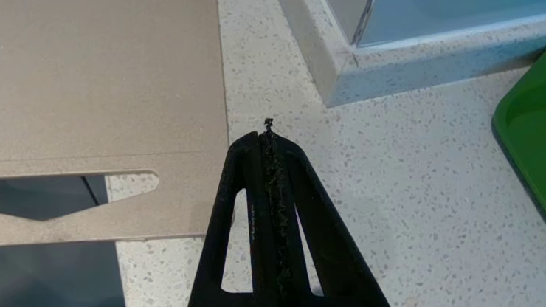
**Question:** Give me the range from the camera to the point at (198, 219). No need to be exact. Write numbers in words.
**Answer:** three hundred nine millimetres

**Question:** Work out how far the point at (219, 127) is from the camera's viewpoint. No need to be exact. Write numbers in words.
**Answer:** three hundred forty-five millimetres

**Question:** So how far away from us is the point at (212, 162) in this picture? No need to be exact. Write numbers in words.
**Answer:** three hundred thirty millimetres

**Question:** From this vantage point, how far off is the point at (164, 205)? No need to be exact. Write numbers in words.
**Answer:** three hundred twelve millimetres

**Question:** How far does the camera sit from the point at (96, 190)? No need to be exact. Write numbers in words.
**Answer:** three hundred twenty-four millimetres

